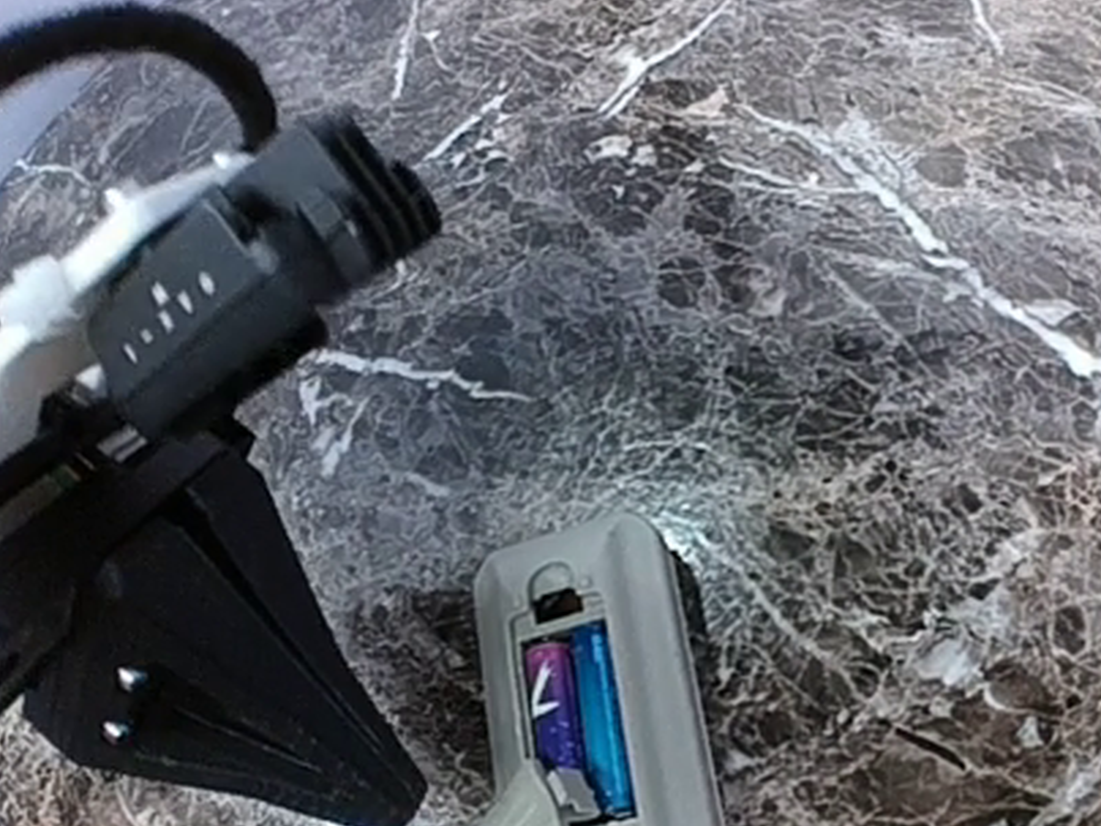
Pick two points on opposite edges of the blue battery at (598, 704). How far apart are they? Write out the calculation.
Actual size ≈ 4.3 cm
Edges: (586, 624), (615, 816)
Size in the image = √((615 − 586)² + (816 − 624)²) = 194 px
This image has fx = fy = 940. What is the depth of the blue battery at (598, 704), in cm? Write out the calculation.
Distance from the camera = focal length × actual size ÷ size in the image = 940 × 4.3 ÷ 194 = 20.8 cm
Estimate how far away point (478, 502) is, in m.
0.255
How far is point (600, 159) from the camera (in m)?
0.292
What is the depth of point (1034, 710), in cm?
18.9
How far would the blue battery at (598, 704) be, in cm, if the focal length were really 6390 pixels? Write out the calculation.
Distance from the camera = focal length × actual size ÷ size in the image = 6390 × 4.3 ÷ 194 = 141.6 cm
